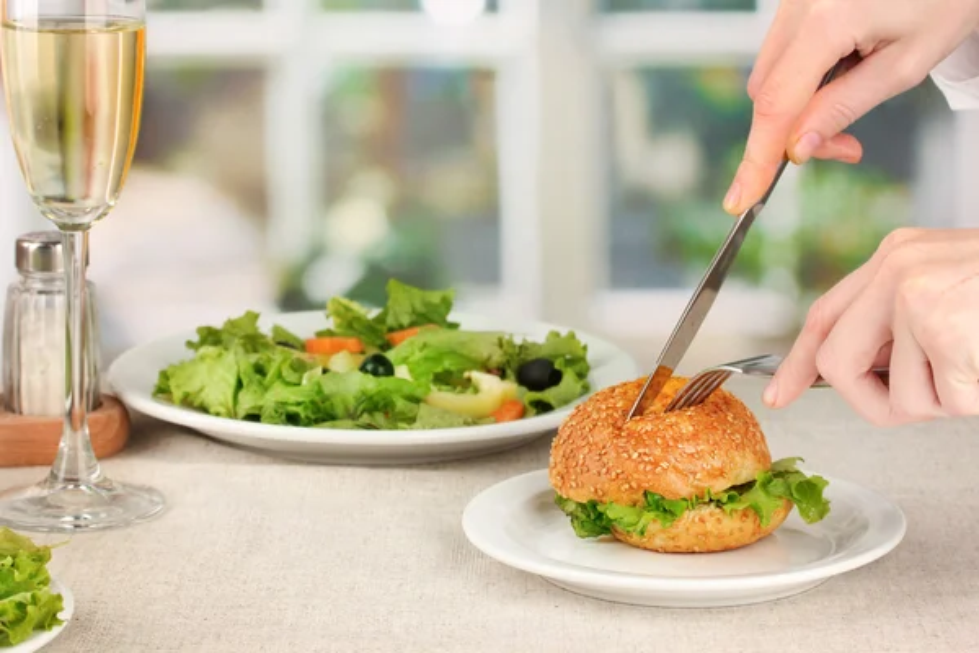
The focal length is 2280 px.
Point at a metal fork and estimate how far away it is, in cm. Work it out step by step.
Location: (744, 368)
Edges: (668, 404), (886, 368)
Span in pixels = √((886 - 668)² + (404 - 368)²) = 221 px
Physical span ≈ 9.0 cm
Depth = focal length × physical span / span in pixels = 2280 × 9.0 / 221 = 92.9 cm
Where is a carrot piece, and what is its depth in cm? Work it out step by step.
Location: (335, 345)
Edges: (307, 345), (363, 345)
Span in pixels = 363 - 307 = 56 px
Physical span ≈ 2.9 cm
Depth = focal length × physical span / span in pixels = 2280 × 2.9 / 56 = 118.1 cm
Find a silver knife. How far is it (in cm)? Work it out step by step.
Location: (708, 291)
Edges: (630, 418), (842, 62)
Span in pixels = √((842 - 630)² + (418 - 62)²) = 414 px
Physical span ≈ 16.7 cm
Depth = focal length × physical span / span in pixels = 2280 × 16.7 / 414 = 92.0 cm
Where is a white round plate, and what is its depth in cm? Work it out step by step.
Location: (358, 443)
Edges: (128, 404), (637, 374)
Span in pixels = √((637 - 128)² + (404 - 374)²) = 510 px
Physical span ≈ 23.4 cm
Depth = focal length × physical span / span in pixels = 2280 × 23.4 / 510 = 104.6 cm
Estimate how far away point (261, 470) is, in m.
1.04
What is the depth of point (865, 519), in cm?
92.7
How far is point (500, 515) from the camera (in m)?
0.93
